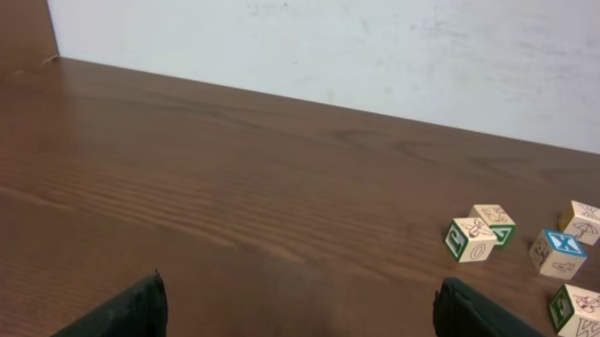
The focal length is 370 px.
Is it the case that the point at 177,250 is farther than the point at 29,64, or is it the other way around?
the point at 29,64

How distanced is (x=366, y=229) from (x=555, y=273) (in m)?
0.17

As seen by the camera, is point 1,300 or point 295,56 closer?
point 1,300

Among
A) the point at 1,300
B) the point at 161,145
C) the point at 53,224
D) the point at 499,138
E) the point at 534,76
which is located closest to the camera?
the point at 1,300

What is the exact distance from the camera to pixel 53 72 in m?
0.60

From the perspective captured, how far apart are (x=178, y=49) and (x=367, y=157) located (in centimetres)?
36.9

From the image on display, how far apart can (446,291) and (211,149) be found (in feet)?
1.32

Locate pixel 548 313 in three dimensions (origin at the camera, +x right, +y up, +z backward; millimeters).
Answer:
(206, -120, -306)

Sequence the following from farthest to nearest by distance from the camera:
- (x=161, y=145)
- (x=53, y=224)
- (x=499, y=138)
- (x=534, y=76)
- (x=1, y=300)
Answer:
(x=499, y=138)
(x=534, y=76)
(x=161, y=145)
(x=53, y=224)
(x=1, y=300)

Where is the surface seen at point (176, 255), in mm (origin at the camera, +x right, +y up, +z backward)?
(-105, -73, -316)

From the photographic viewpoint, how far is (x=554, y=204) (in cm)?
44.0

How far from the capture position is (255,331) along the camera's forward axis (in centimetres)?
26.5

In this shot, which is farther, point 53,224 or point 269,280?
point 53,224

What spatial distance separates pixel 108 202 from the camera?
0.36 meters

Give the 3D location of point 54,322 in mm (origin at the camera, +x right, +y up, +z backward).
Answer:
(-168, -105, -253)

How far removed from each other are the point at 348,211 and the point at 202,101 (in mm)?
311

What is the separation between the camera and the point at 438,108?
1.900 feet

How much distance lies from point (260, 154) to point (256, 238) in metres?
0.15

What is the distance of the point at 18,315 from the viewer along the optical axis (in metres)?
0.25

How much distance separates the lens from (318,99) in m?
0.61

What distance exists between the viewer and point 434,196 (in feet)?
1.40

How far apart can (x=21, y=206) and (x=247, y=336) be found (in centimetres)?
24.9

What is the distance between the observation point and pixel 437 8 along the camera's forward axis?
1.670ft
